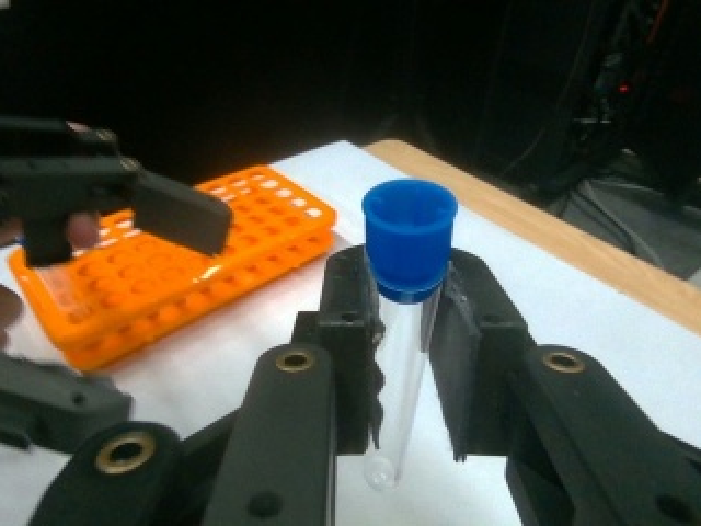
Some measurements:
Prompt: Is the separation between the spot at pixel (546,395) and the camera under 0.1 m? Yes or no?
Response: Yes

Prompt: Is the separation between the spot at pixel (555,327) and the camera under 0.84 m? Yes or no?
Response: Yes

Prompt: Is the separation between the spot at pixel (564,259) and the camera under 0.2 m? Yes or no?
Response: No

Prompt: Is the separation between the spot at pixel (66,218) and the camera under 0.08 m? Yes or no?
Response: No

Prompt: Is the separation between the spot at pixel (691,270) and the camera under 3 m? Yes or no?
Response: Yes

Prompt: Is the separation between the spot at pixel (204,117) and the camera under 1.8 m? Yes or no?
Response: Yes

